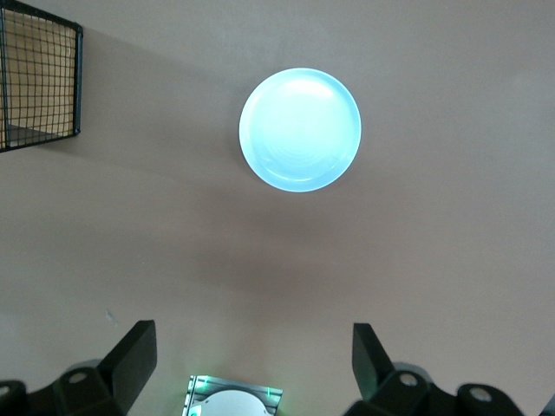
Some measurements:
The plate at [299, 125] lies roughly 41 centimeters from the fingertips.
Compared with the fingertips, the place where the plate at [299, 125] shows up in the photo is higher.
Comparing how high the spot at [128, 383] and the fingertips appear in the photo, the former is lower.
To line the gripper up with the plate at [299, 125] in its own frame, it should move 5 centimeters to the right and 15 centimeters up.
